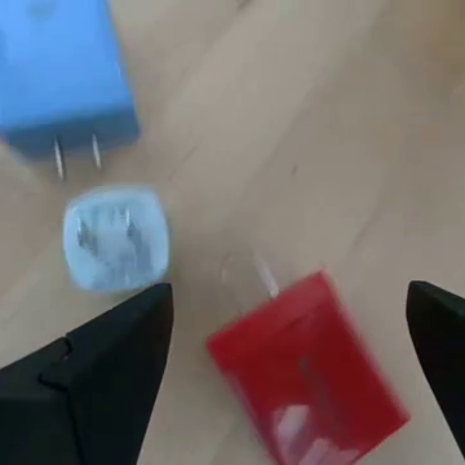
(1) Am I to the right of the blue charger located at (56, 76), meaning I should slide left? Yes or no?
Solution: yes
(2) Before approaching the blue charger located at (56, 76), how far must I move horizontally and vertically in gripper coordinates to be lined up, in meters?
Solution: left: 0.077 and up: 0.055
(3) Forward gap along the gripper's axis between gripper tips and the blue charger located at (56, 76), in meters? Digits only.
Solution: 0.053
